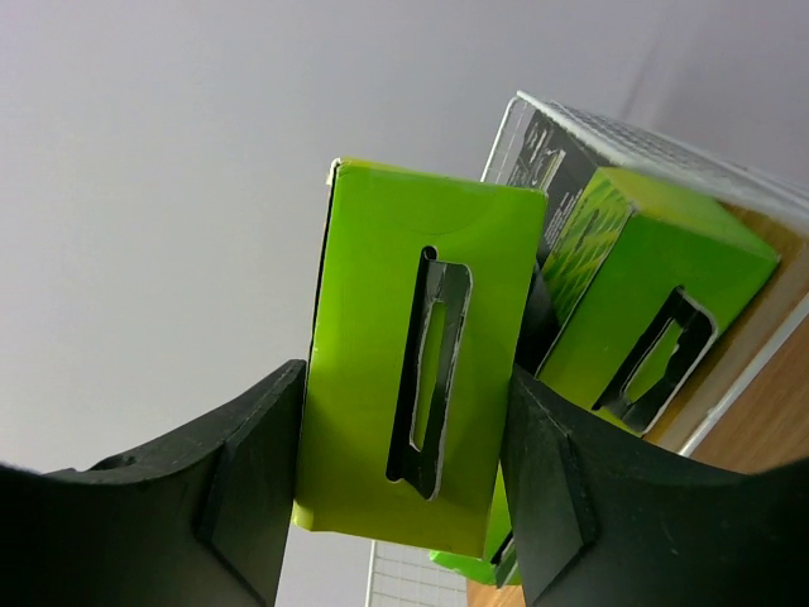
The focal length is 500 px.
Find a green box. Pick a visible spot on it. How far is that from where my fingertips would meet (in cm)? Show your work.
Where the fingertips would meet: pixel (392, 364), depth ≈ 14.9 cm
Green box: pixel (395, 471), depth ≈ 12.5 cm
Forward = object depth - fingertip depth = 12.5 - 14.9 = -2.4 cm
Right of the fingertips ≈ 0.1 cm
Down from the fingertips ≈ 2.4 cm
Straight-line distance = √(forward² + right² + down²) = √((-2.4)² + 0.1² + 2.4²) = 3.4 cm
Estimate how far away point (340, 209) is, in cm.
11.7
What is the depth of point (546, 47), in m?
0.358
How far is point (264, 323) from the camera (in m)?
0.466
